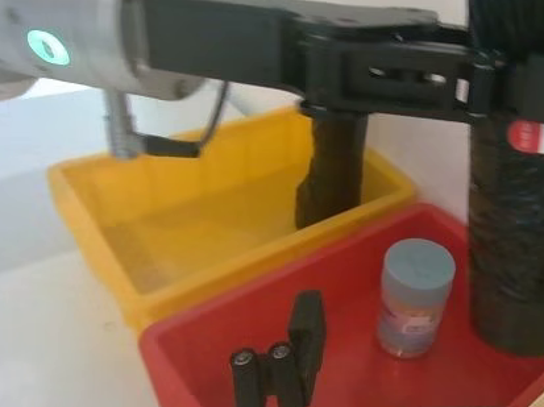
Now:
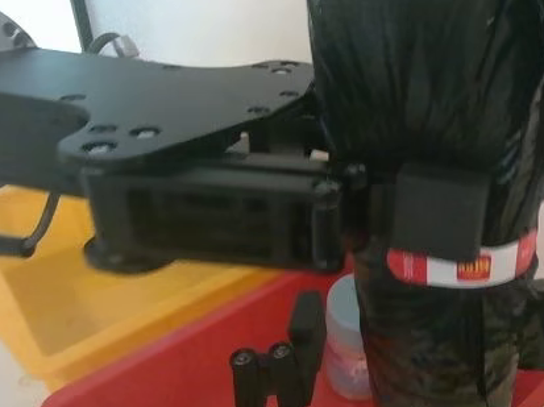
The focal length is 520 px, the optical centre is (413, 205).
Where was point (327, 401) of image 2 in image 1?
[378, 357]
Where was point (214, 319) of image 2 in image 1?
[284, 273]
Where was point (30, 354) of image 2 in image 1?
[128, 294]
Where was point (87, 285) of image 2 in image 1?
[157, 247]
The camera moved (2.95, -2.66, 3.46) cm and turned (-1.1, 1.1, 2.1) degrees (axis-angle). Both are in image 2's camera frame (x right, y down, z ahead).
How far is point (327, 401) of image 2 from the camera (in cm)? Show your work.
In image 1: (378, 357)
Lens distortion: small
Without the rotation = (378, 357) rotated by (1.1, -1.1, -2.1) degrees = (374, 348)
Shift in y = 348 - 401 = -53 px
Pixels from centre = 348 - 205 = 143 px
Depth = (focal length · move down - pixels from centre · move ahead) / shift = (520 · (-2.66) - 143 · 3.46) / (-53) = (-1383.2 - 494.78) / (-53) = -1877.98 / (-53) = 35.4 cm
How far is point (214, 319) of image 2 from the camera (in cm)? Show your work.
In image 1: (284, 273)
Lens distortion: small
Without the rotation = (284, 273) rotated by (1.1, -1.1, -2.1) degrees = (276, 268)
Shift in x = 276 - 214 = 62 px
Pixels from centre = 276 - 413 = -137 px
Depth = (focal length · move right - pixels from centre · move ahead) / shift = (520 · 2.95 - (-137) · 3.46) / 62 = (1534 - (-474.02)) / 62 = 2008.02 / 62 = 32.4 cm
